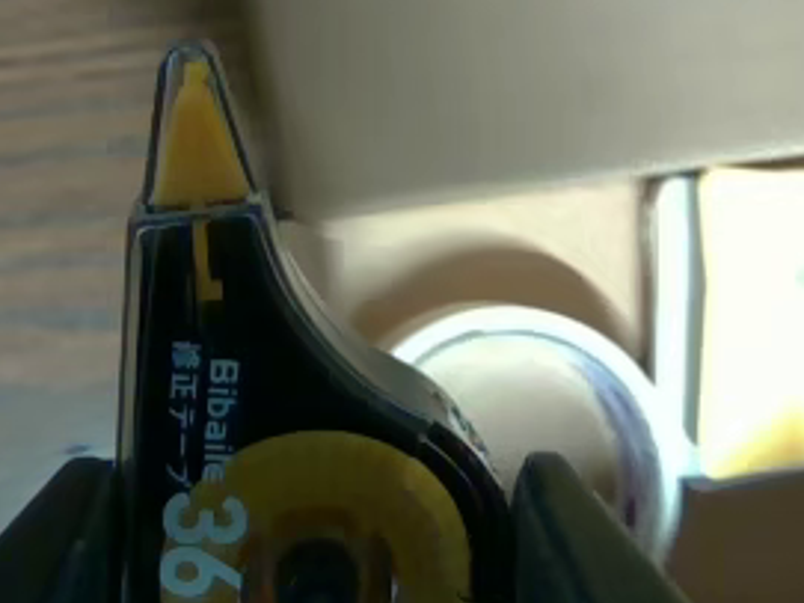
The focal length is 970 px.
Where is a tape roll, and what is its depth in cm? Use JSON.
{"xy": [535, 381], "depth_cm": 25.8}
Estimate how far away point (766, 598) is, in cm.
27.3
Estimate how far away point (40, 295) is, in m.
0.256
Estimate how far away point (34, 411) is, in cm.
25.5
